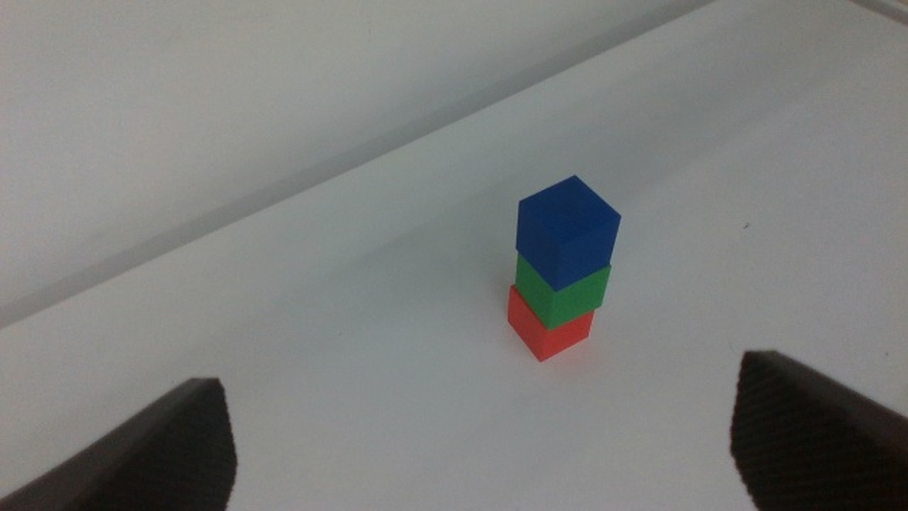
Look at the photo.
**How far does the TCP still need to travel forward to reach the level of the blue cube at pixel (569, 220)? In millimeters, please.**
299 mm

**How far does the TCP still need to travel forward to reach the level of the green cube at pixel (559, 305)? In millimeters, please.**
317 mm

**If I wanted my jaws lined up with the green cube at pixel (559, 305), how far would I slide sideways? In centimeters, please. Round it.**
Right by 7 cm

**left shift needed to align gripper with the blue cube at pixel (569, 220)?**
Nope

